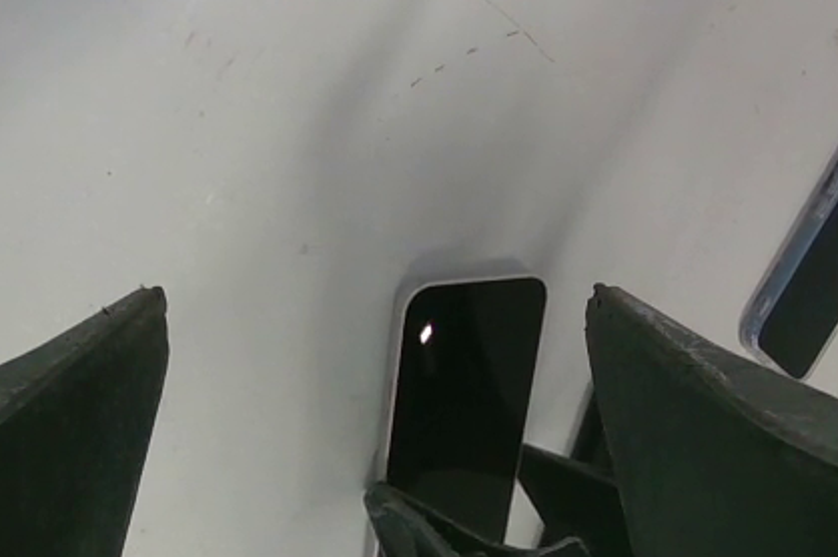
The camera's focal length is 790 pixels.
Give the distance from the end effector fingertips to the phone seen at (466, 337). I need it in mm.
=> about 177 millimetres
